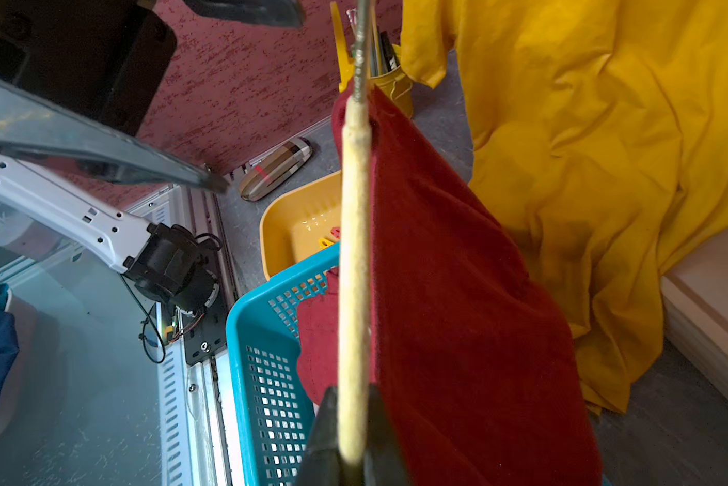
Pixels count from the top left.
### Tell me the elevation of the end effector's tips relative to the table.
341 millimetres

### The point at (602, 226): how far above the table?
62 millimetres

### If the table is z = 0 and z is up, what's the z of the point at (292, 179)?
0 millimetres

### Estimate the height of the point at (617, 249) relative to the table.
65 millimetres

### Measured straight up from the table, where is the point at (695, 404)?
0 millimetres

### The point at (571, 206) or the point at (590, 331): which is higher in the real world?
the point at (571, 206)

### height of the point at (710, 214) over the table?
99 millimetres

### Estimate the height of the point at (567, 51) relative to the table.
187 millimetres

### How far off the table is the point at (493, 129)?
63 millimetres

